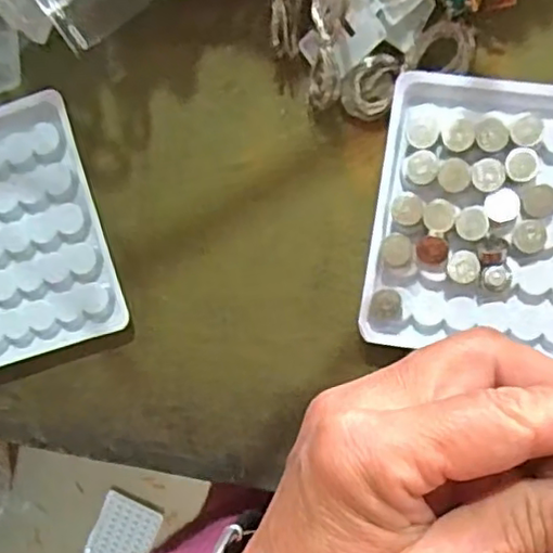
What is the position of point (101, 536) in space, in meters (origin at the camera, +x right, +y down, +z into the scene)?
(-0.274, 0.404, 1.018)

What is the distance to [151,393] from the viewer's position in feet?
0.896

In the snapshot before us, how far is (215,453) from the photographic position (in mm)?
265

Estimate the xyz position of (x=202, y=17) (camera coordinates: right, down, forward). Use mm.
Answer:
(-27, -93, 278)

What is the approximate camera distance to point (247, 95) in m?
0.275

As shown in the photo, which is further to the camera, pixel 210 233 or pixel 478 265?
pixel 210 233

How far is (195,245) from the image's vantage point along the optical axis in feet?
0.902

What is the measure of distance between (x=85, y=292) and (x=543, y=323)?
0.574 ft

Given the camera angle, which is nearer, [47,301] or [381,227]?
[381,227]

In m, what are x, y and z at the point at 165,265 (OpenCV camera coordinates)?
(-0.043, -0.003, 0.276)

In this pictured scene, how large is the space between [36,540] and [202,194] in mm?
957

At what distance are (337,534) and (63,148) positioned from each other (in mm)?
187

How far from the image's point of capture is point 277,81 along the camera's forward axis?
274 millimetres

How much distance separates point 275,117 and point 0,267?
4.90 inches

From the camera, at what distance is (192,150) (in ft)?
0.910

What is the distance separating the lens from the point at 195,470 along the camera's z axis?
26.5 cm

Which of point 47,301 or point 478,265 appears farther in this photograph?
point 47,301

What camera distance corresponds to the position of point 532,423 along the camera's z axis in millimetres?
173

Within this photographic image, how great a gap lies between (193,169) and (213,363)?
0.075 metres

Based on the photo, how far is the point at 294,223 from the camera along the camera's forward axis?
0.266m

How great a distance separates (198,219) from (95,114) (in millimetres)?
57
